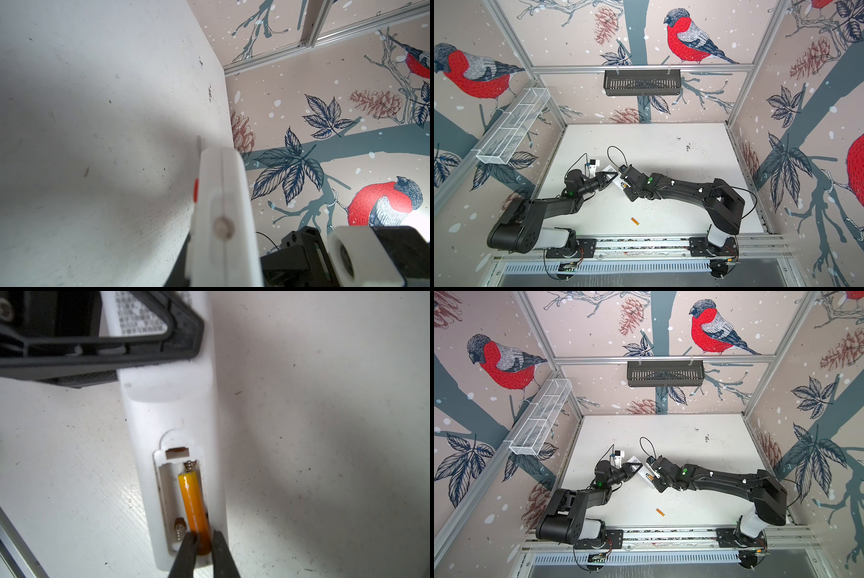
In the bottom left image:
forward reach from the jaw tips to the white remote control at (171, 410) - 0.8 in
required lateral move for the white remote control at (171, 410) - Left
